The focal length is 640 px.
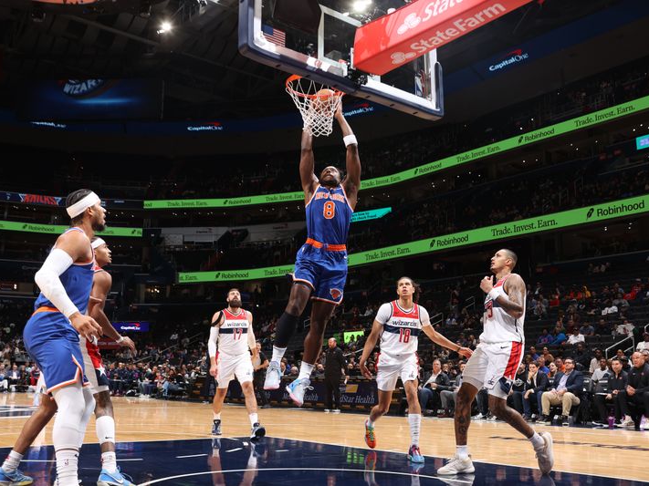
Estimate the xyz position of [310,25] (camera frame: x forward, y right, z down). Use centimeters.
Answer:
(723, -16, -245)

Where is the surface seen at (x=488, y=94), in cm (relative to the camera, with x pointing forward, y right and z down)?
(3518, 899, -815)

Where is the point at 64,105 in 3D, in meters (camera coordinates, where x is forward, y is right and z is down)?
(37.88, -15.47, -8.19)

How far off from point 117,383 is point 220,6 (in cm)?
1709

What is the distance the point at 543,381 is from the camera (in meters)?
14.9

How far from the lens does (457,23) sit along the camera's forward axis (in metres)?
7.42

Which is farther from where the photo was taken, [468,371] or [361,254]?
[361,254]

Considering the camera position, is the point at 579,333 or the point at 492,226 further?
the point at 492,226

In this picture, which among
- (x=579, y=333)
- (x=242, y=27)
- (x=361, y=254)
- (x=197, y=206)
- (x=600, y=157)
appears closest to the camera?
(x=242, y=27)

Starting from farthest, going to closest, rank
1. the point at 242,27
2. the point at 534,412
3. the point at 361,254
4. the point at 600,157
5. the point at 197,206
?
1. the point at 197,206
2. the point at 361,254
3. the point at 600,157
4. the point at 534,412
5. the point at 242,27

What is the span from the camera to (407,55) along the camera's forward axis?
7591mm

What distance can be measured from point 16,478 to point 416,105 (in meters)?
5.69

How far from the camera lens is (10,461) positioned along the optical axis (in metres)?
5.20

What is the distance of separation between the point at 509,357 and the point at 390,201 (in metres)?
34.1

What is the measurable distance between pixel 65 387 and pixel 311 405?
1629cm

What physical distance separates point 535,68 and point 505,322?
28.7 metres

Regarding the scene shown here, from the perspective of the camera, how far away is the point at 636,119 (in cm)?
2914

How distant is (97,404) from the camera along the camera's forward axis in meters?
5.93

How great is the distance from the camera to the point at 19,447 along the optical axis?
205 inches

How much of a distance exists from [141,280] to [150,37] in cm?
1572

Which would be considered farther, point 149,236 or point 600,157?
point 149,236

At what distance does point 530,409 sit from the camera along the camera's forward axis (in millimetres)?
15437

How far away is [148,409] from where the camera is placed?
17.3 metres
